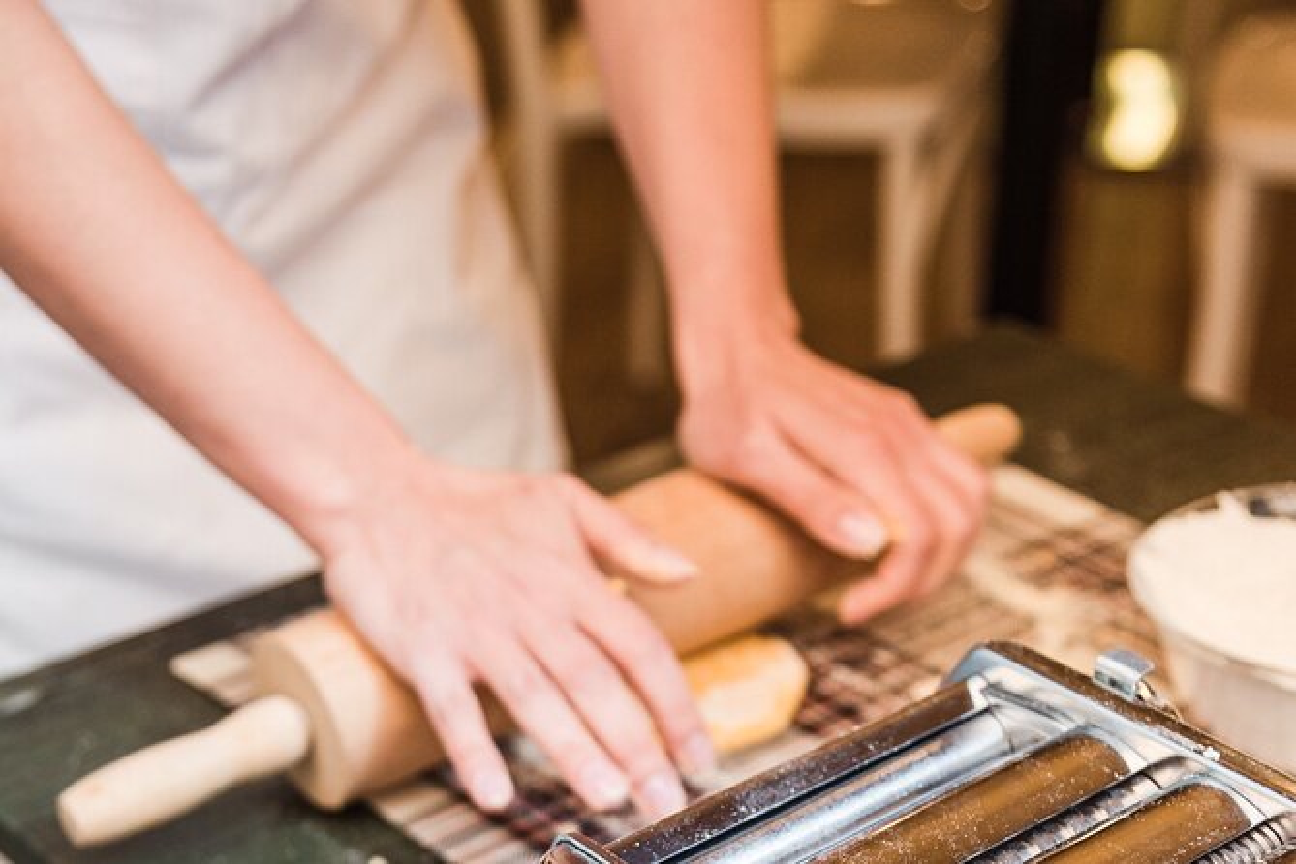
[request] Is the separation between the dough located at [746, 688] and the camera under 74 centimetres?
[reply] nope
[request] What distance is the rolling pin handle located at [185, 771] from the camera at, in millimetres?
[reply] 980 millimetres
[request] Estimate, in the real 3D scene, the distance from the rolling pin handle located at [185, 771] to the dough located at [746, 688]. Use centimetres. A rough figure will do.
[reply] 21 centimetres
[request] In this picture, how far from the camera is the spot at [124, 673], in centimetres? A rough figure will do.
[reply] 111 centimetres
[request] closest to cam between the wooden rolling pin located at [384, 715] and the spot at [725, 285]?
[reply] the wooden rolling pin located at [384, 715]
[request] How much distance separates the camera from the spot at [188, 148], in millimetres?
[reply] 1223 millimetres
